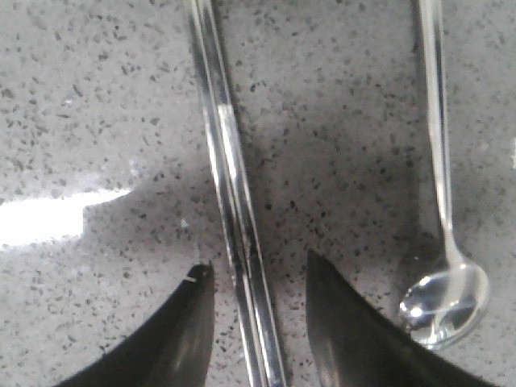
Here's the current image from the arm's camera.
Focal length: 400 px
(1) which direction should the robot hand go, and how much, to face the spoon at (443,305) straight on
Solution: 7.0 cm right, 2.8 cm down
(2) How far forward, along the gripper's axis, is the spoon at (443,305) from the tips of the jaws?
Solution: 3.2 cm
